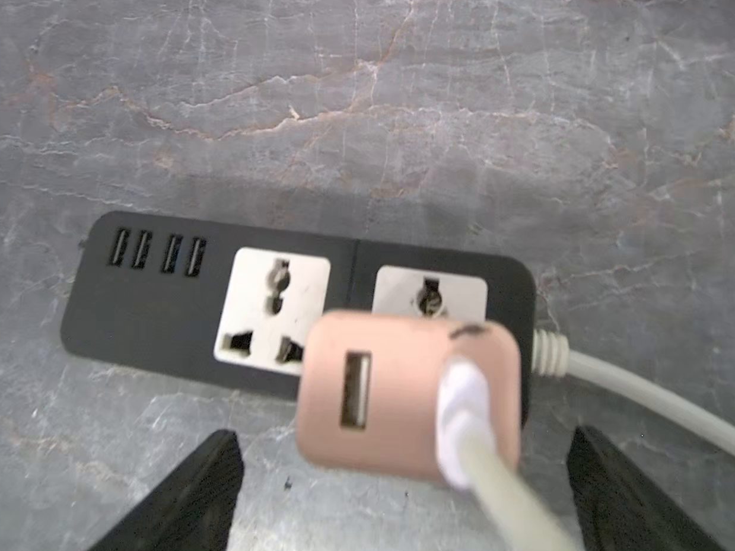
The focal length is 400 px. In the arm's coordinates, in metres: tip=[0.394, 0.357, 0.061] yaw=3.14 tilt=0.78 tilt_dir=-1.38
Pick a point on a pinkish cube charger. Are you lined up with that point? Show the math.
Pinkish cube charger: at (406, 395)
Where the gripper would land if it went straight down: (409, 446)
Error right in the image ≈ 0.005 m
Error up in the image ≈ 0.013 m
Image right, in the arm's axes = (cos(yaw), sin(yaw)) = (cos(3.14), sin(3.14)) = (-1.000, 0.002)
Image up, in the arm's axes = (-sin(yaw), cos(yaw)) = (-0.002, -1.000)
Move = error right × image right + error up × image up = 0.005 × (-1.000, 0.002) + 0.013 × (-0.002, -1.000) = (-0.005, -0.013) m
Target = tip + move = (0.394, 0.357) + (-0.005, -0.013) = (0.389, 0.344) m
Distance to move = √((-0.005)² + (-0.013)²) = 0.014 m
Lined up (within 0.02 m)? 0.014 < 0.02, so yes
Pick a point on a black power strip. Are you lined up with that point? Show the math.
Black power strip: at (158, 308)
Where the gripper would land if it went straight down: (409, 446)
Error right in the image ≈ -0.089 m
Error up in the image ≈ 0.032 m
Image right, in the arm's axes = (cos(yaw), sin(yaw)) = (cos(3.14), sin(3.14)) = (-1.000, 0.002)
Image up, in the arm's axes = (-sin(yaw), cos(yaw)) = (-0.002, -1.000)
Move = error right × image right + error up × image up = -0.089 × (-1.000, 0.002) + 0.032 × (-0.002, -1.000) = (0.089, -0.032) m
Target = tip + move = (0.394, 0.357) + (0.089, -0.032) = (0.483, 0.325) m
Distance to move = √(0.089² + (-0.032)²) = 0.095 m
Lined up (within 0.02 m)? 0.095 ≥ 0.02, so no
